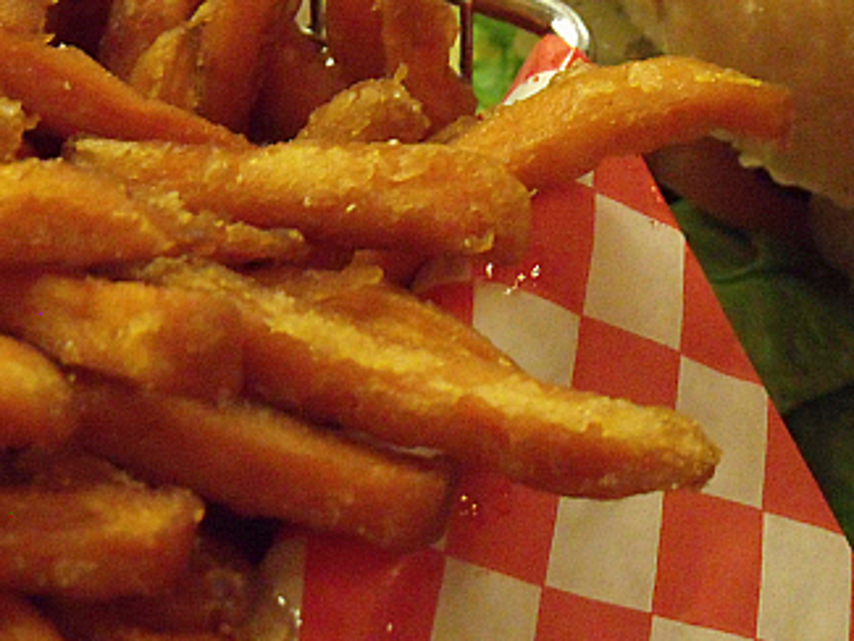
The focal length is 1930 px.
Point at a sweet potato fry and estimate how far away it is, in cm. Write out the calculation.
Position in the image: (445, 390)
Edges: (161, 274), (702, 479)
Apparent size = sqrt((702 - 161)**2 + (479 - 274)**2) = 579 px
True size ~ 6.5 cm
Distance from the camera = focal length * true size / apparent size = 1930 * 6.5 / 579 = 21.7 cm
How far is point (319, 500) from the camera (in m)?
0.215
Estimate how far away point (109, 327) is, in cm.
20.6
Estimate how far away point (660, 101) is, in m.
0.248
